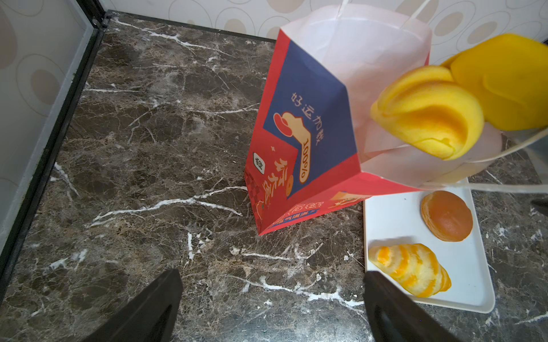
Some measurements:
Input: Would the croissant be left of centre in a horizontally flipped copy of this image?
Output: yes
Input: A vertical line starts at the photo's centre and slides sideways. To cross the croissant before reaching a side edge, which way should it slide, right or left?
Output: right
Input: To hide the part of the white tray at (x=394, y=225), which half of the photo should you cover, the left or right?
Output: right
